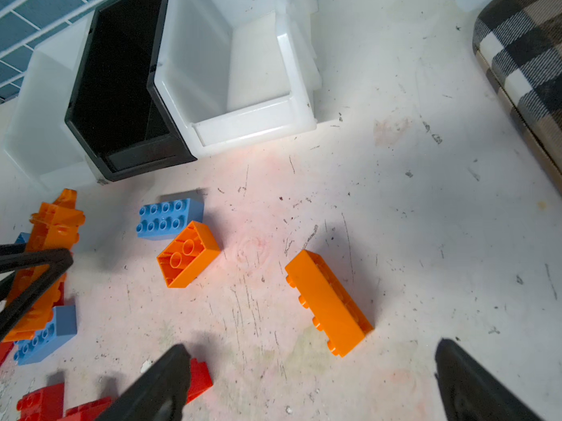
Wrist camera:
the blue brick at 166,218 actual length:
6.6 centimetres
the blue brick at 166,218 grasp width:
3.5 centimetres
the blue brick at 166,218 camera range:
26.5 centimetres
nearer the camera, the white bin at 236,77 or the orange brick at 324,297:
The orange brick
